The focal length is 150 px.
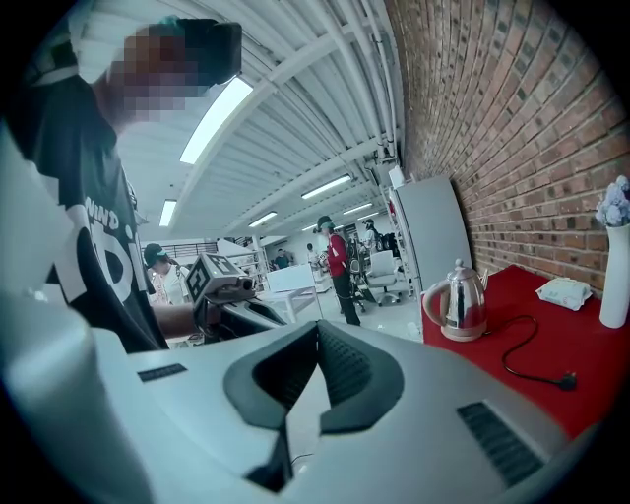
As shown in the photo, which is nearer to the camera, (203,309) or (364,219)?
(203,309)

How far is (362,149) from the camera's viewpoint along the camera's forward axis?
94.60 inches

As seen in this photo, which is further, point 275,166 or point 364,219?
point 364,219

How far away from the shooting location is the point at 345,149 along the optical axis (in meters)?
2.517

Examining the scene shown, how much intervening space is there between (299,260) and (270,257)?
0.967 m

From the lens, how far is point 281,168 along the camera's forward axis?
8.906 ft

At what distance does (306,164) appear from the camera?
2811 mm

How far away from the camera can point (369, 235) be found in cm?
337.2

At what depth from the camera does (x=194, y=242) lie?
3839mm

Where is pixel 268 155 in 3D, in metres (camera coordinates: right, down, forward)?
(-0.829, -1.606, 2.223)

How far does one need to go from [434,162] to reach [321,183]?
2.644 m

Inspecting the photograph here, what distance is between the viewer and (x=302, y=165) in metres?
2.813

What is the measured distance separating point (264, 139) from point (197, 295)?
2478mm

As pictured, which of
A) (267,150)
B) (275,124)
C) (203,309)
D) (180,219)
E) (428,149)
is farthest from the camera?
(180,219)

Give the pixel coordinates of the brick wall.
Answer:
(512, 119)

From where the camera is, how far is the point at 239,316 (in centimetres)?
16.7

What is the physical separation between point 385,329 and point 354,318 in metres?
0.421

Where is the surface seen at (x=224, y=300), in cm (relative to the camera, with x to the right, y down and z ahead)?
(-12.9, 7.3, 18.4)
